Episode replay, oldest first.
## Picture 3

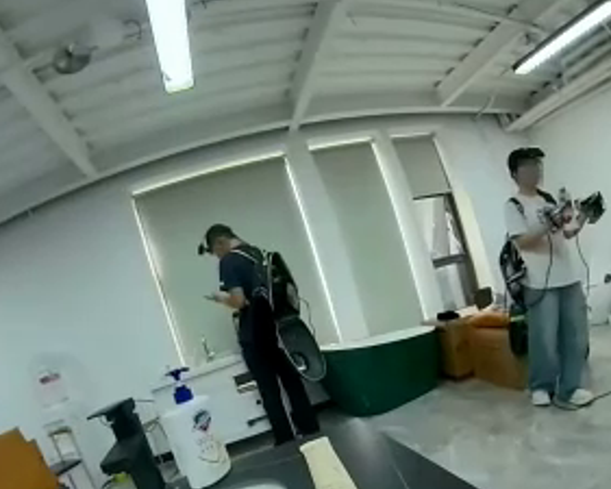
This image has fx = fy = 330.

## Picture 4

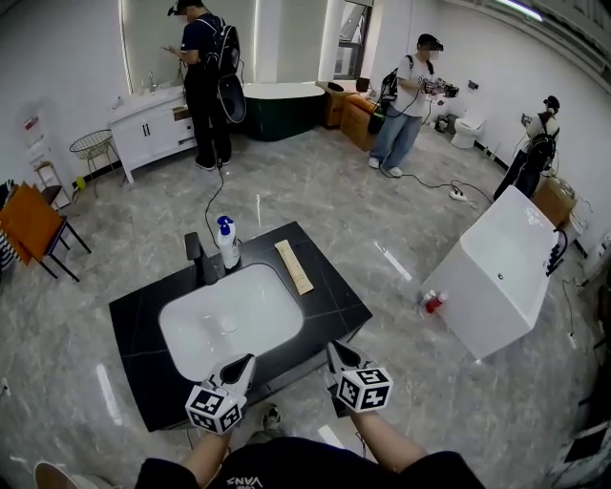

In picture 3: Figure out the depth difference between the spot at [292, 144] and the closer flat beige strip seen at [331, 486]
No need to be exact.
The spot at [292, 144] is farther by 3.3 meters.

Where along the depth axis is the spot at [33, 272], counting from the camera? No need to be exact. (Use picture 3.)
Maybe 2.6 meters.

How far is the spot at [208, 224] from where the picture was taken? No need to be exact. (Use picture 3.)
The camera is 3.2 meters from the spot at [208, 224].

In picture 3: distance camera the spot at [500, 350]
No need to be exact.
Close to 2.3 meters.

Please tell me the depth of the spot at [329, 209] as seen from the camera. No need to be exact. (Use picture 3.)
The spot at [329, 209] sits about 3.5 meters away.

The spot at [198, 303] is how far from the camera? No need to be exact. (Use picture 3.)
3.0 meters, roughly.

